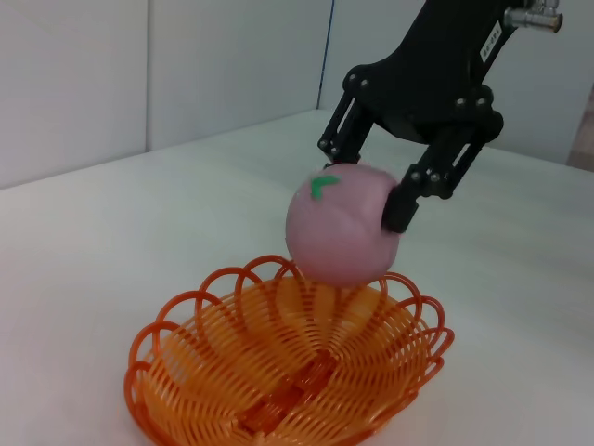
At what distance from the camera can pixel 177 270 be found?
1.200ft

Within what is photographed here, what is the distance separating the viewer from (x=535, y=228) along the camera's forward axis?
518 millimetres

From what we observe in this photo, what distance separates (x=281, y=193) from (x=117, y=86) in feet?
0.57

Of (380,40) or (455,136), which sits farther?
(380,40)

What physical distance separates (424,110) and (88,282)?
0.22m

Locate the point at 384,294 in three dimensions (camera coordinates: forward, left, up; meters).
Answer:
(0.297, -0.049, -0.036)

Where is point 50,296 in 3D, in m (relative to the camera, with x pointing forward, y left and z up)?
(0.322, 0.136, -0.040)

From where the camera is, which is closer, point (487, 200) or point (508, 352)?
point (508, 352)

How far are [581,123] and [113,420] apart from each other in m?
0.69

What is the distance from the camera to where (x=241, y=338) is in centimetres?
28.0

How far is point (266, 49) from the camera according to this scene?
68.7 cm

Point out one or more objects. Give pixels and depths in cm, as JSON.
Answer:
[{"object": "pale wall", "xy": [139, 75], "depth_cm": 52.5}, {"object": "basket", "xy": [278, 373], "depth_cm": 26.8}, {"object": "peach", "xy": [339, 224], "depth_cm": 23.9}]

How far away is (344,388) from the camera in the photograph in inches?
10.36

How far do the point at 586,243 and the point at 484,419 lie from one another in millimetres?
289

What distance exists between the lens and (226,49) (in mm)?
621

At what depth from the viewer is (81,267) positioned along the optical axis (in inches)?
14.00

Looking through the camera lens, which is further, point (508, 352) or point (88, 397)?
point (508, 352)

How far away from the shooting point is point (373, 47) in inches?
31.43
